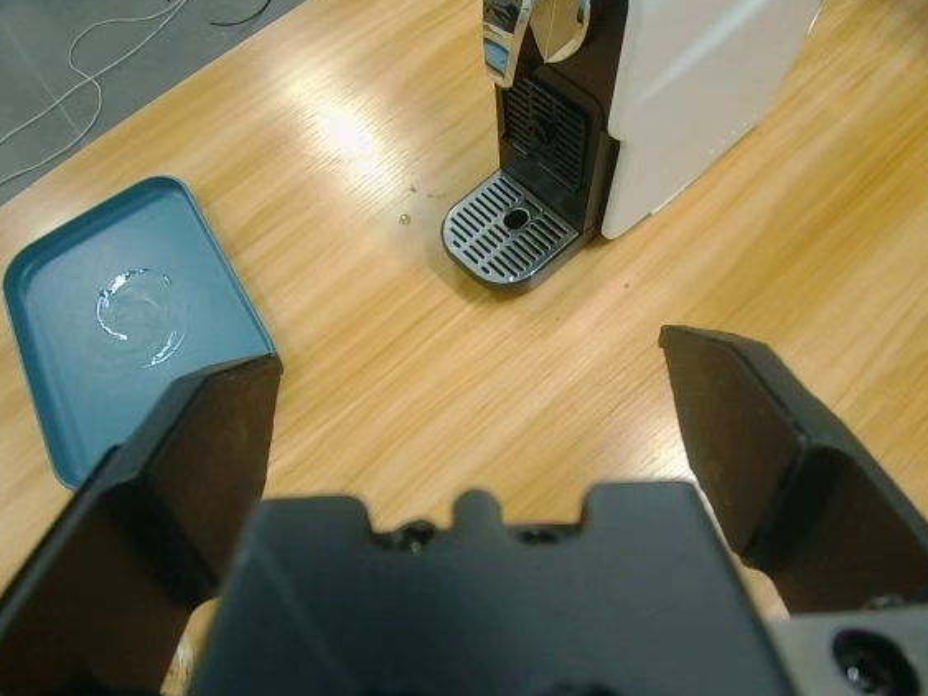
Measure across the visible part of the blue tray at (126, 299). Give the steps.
Physical size ≈ 16.9 cm
Opposite edges: (28, 379), (227, 266)
Apparent size = sqrt((227 - 28)^2 + (379 - 266)^2) = 229 px
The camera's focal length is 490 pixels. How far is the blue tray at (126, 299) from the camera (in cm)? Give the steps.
Depth = focal length * physical size / apparent size = 490 * 16.9 / 229 = 36.2 cm
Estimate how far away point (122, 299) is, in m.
0.39
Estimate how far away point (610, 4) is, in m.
0.21
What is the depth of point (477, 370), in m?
0.34
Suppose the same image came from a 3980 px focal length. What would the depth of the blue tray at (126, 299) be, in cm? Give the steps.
Depth = focal length * physical size / apparent size = 3980 * 16.9 / 229 = 293.7 cm
